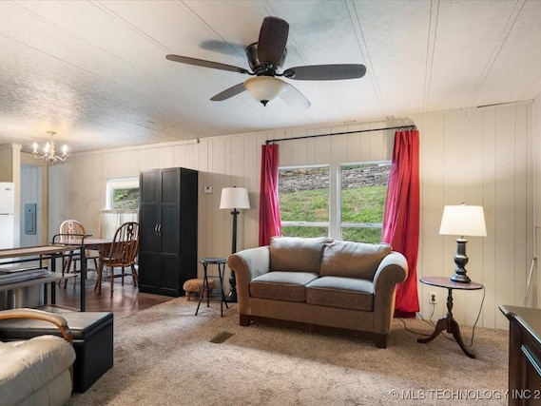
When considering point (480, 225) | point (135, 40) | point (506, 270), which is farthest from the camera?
point (506, 270)

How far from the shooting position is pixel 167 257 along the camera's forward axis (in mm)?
4677

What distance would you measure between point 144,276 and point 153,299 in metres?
0.57

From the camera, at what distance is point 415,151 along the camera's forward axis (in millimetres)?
3691

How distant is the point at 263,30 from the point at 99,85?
1.93m

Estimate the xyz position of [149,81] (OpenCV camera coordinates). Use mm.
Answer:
(-1060, -1066, 2790)

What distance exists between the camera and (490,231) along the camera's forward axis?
11.4ft

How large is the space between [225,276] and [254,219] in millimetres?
953

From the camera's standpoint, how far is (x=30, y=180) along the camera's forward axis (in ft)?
20.7

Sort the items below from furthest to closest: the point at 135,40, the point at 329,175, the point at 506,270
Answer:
the point at 329,175, the point at 506,270, the point at 135,40

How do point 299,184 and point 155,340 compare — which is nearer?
point 155,340

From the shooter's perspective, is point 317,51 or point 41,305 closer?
point 317,51

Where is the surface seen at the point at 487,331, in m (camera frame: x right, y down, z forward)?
(2.20, 1.31, 3.37)

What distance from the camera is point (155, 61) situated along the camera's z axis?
2420 mm

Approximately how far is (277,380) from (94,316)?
140cm

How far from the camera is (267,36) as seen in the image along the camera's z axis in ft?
5.55

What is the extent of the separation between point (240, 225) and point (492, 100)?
129 inches

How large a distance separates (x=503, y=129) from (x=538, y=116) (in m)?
0.30

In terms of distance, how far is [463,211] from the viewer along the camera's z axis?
9.61 feet

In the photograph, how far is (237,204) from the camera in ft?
13.9

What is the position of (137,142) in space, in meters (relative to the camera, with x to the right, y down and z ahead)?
(-2.18, -1.00, 5.21)

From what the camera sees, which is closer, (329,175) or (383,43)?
(383,43)

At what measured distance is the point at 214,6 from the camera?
5.81 feet
